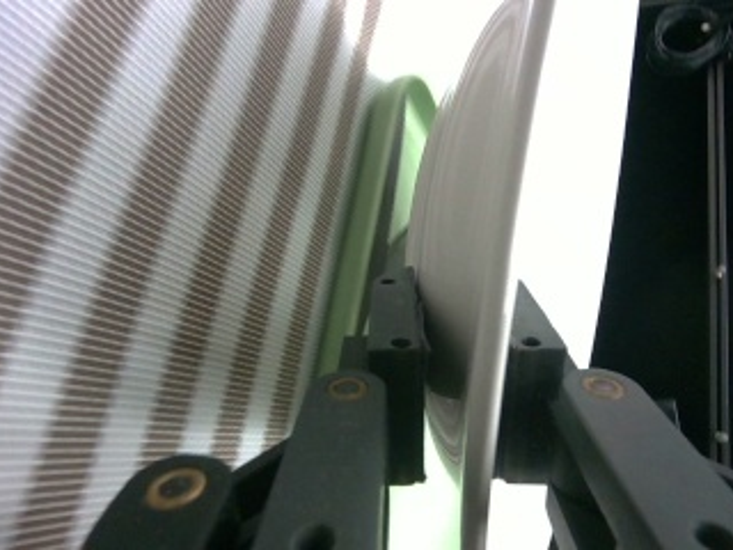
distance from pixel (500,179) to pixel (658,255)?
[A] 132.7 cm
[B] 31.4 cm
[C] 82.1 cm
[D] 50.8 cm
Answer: A
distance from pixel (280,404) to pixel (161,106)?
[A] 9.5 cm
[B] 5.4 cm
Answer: A
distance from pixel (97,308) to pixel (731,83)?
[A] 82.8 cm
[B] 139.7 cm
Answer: B
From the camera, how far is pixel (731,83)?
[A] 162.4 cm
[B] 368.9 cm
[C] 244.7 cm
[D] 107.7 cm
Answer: D
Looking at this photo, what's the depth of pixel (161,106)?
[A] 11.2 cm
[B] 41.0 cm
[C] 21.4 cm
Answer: A
